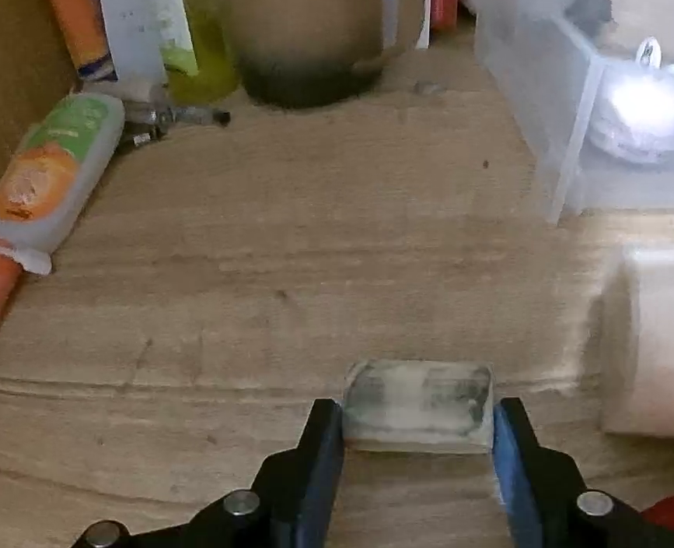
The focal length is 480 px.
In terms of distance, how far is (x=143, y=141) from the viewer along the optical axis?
0.836ft

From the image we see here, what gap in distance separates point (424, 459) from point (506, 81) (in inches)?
7.98

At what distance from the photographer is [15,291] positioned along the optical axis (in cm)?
19.4

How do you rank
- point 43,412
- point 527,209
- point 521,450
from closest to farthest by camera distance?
point 521,450 < point 43,412 < point 527,209

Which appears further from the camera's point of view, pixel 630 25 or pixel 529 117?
pixel 630 25

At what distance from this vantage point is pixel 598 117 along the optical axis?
0.143 m

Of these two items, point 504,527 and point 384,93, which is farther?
point 384,93

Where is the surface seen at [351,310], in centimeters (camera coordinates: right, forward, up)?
(0.5, 16.7, -1.3)

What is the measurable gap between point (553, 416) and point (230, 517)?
0.104 metres

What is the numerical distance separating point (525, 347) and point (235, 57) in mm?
222

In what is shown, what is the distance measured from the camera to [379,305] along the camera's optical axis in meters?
0.168

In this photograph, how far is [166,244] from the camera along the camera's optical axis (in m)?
0.201

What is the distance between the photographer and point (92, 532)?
0.069m

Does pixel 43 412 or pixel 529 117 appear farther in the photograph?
pixel 529 117

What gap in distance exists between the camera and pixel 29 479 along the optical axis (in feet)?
0.445

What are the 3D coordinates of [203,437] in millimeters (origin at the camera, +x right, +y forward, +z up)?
(-44, 142, -51)

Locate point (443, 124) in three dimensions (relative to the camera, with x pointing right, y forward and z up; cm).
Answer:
(5.4, 23.8, 7.9)

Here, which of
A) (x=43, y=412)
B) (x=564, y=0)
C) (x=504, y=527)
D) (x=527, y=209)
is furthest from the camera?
(x=564, y=0)

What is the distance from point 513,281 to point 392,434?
0.259 ft

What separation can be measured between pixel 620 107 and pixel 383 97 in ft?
0.485

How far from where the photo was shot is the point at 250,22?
222 millimetres

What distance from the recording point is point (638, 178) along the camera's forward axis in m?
0.167

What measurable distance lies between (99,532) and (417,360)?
11.0 cm
